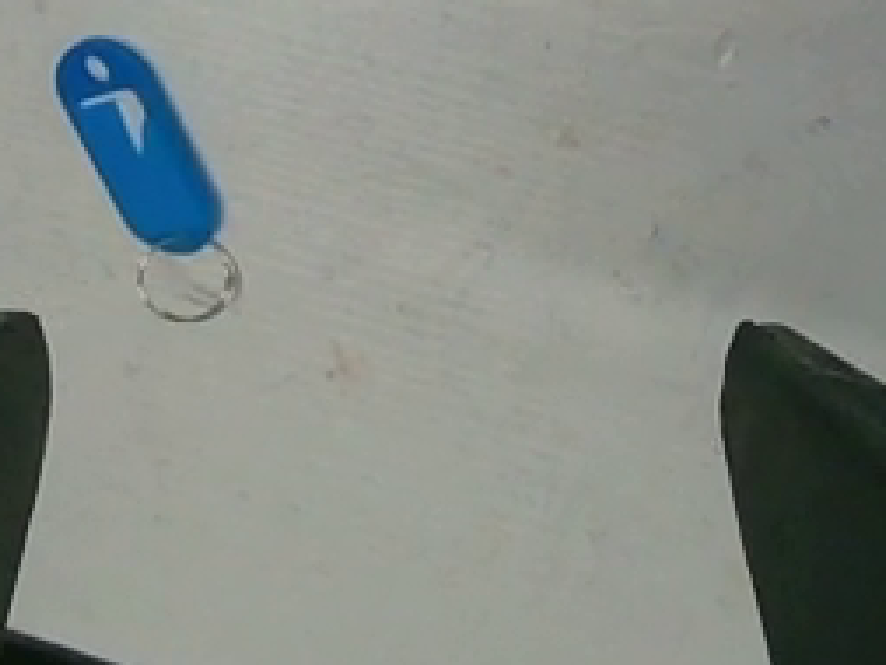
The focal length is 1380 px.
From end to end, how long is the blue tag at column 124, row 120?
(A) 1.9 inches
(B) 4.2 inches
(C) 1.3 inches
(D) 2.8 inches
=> A
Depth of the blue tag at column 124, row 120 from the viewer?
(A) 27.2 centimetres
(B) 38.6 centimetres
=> A
